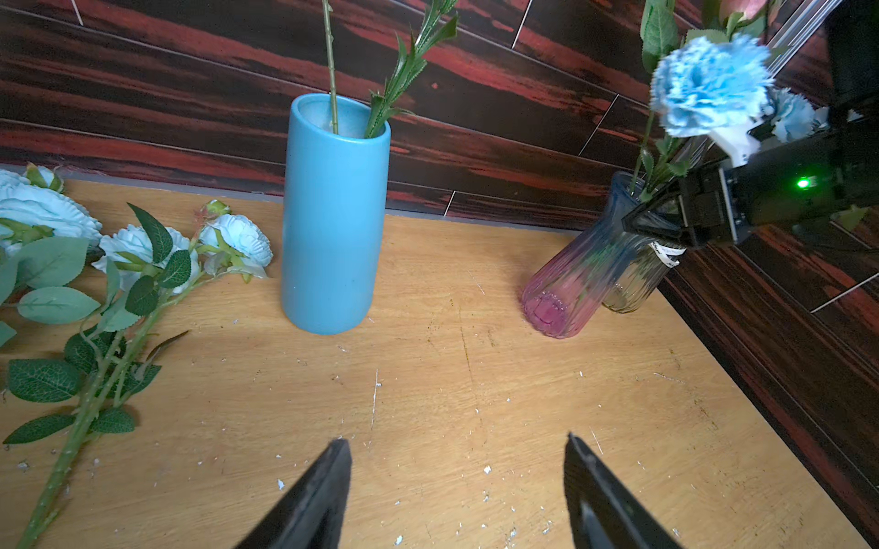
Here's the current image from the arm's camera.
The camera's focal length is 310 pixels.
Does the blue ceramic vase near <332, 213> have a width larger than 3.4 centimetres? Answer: Yes.
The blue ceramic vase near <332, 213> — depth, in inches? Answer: Approximately 9.8 inches.
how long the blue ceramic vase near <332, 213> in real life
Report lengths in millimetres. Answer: Approximately 219 millimetres.
